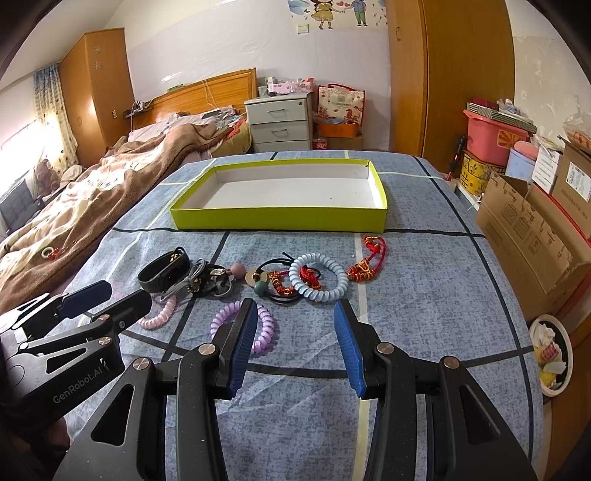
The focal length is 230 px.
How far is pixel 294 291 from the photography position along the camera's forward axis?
19.6 centimetres

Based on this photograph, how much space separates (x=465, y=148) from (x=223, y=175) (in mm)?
1099

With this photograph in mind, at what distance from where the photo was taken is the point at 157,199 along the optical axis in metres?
0.382

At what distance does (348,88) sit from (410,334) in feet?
5.820

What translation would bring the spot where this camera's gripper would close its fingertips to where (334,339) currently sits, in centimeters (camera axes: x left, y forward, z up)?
(-3.0, 3.1, -3.2)

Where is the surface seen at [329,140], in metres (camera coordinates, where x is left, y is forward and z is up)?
(-0.261, 1.521, 0.792)

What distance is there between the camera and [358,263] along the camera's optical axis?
0.684ft

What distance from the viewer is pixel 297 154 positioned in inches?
18.06

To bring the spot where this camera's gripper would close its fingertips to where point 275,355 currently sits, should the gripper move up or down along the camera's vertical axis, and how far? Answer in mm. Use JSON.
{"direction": "down", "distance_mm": 43}

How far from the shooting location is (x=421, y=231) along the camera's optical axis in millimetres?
242

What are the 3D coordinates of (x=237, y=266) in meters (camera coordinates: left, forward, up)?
(0.055, 0.214, -0.017)

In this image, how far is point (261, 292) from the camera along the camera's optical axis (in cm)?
19.8

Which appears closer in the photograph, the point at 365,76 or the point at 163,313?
the point at 163,313

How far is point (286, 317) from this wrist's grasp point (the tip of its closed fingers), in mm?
57

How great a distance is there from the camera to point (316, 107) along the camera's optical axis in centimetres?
144.8

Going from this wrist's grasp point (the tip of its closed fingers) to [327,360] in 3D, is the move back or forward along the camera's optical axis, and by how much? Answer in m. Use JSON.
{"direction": "forward", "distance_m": 0.019}

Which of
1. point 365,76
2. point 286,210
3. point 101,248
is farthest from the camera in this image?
point 365,76

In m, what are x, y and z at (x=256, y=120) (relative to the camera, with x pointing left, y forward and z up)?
(0.236, 1.271, 0.814)

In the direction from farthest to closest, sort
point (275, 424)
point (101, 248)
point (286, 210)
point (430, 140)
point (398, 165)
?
point (430, 140) → point (398, 165) → point (101, 248) → point (286, 210) → point (275, 424)

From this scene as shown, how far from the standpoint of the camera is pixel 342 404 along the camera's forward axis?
12.2 centimetres

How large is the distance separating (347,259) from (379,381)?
0.544 ft

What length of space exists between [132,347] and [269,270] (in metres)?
0.158

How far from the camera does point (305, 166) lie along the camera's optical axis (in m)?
0.357

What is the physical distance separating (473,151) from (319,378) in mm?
1144

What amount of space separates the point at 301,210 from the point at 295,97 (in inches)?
49.23

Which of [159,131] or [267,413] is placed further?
[159,131]

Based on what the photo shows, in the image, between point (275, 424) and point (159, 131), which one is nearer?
point (275, 424)
